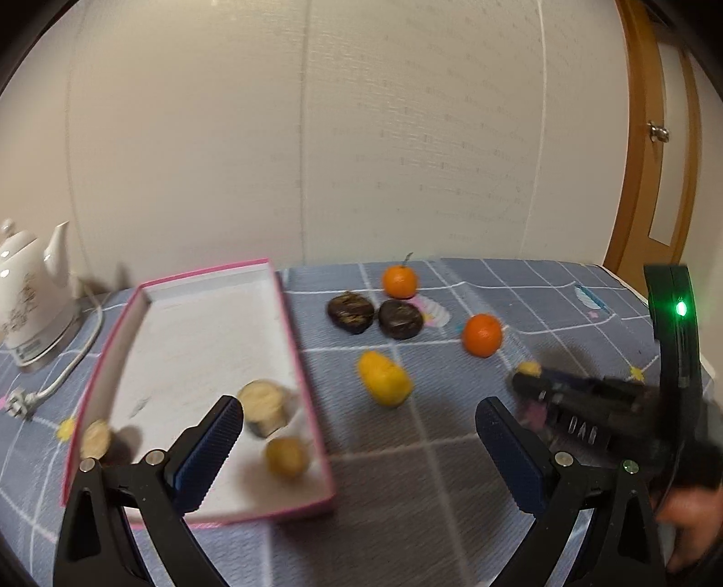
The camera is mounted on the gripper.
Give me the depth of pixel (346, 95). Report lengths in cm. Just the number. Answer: 29.3
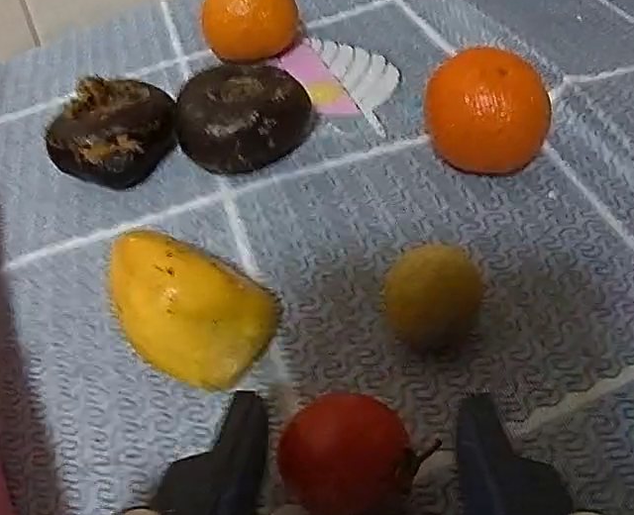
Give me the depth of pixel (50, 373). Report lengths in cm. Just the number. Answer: 15.2
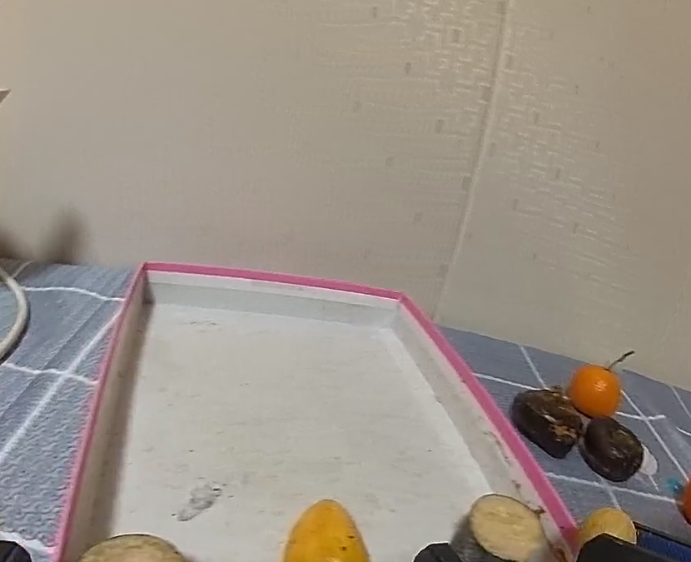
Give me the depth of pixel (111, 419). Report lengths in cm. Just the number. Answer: 20.2
